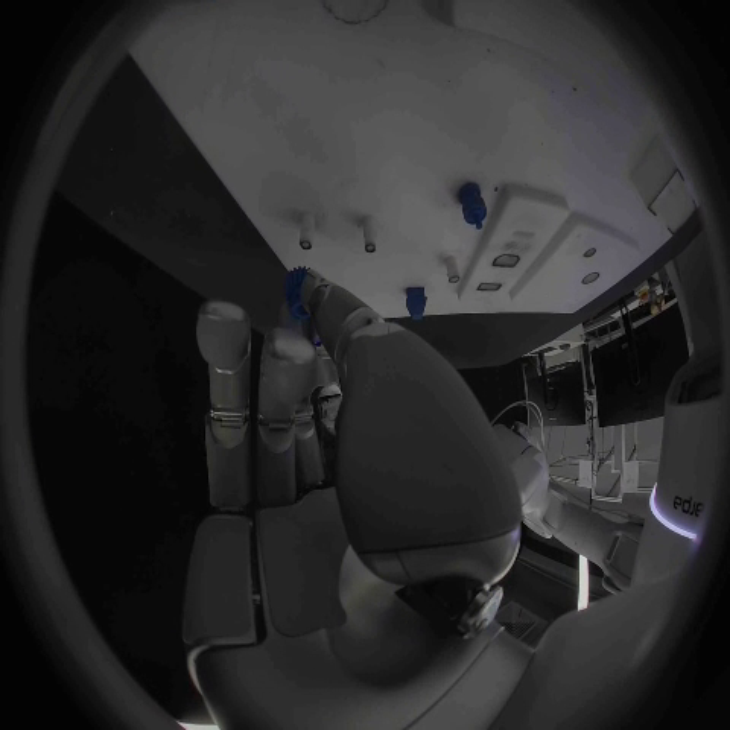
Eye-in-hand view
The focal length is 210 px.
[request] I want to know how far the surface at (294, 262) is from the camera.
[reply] 6 inches
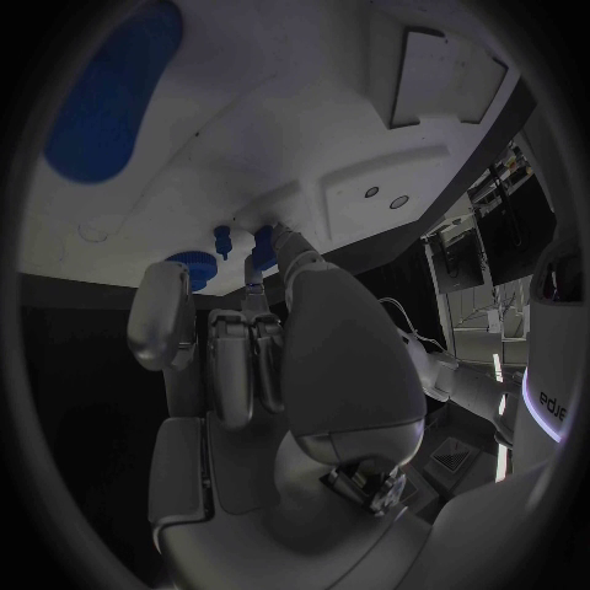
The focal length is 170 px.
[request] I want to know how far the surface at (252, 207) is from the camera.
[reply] 4 inches
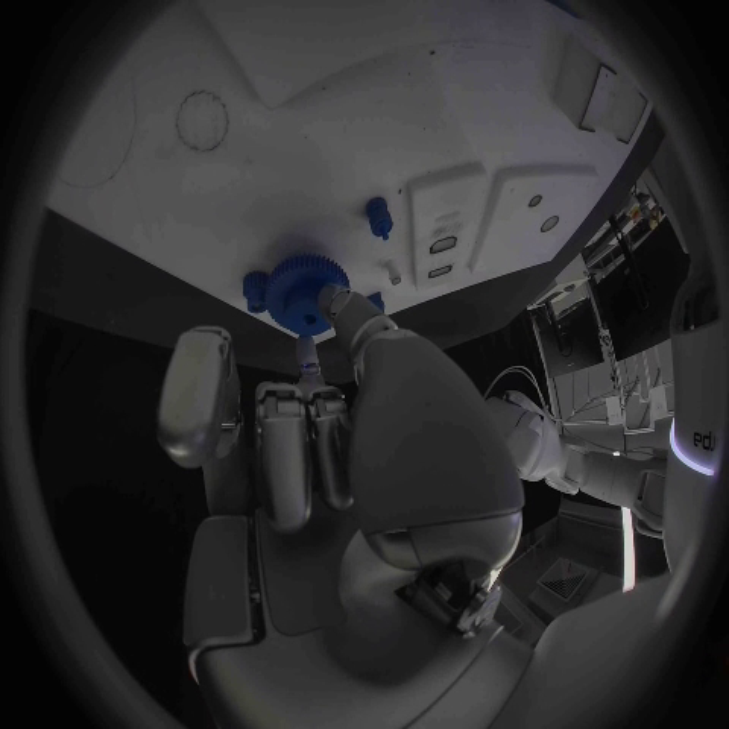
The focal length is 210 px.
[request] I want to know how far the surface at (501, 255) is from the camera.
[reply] 7 inches
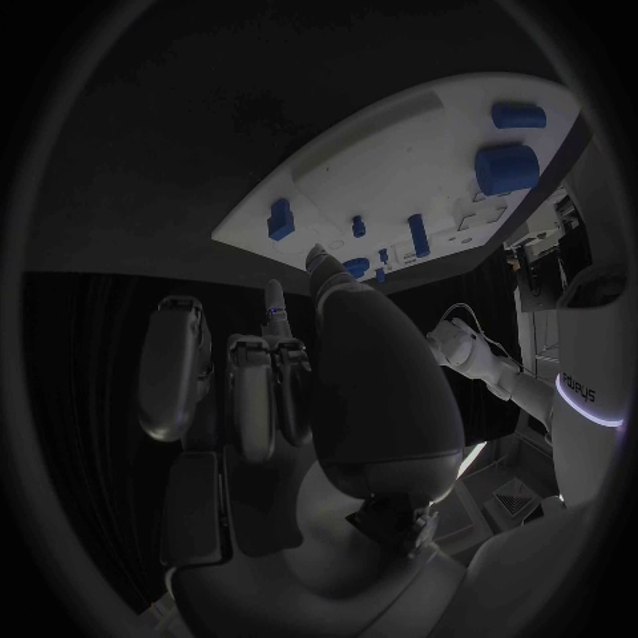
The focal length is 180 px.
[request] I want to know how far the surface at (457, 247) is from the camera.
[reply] 12 inches
